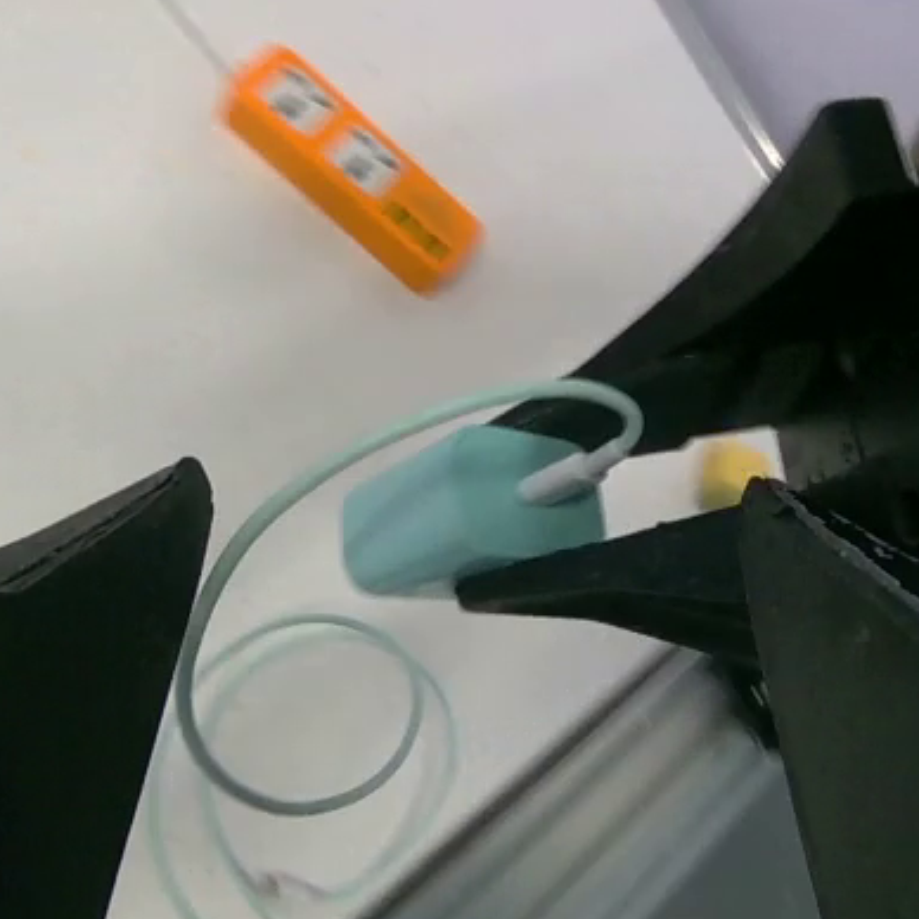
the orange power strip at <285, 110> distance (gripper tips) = 41.7 cm
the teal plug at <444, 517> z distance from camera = 18.8 cm
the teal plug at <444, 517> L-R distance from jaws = Left by 0.8 cm
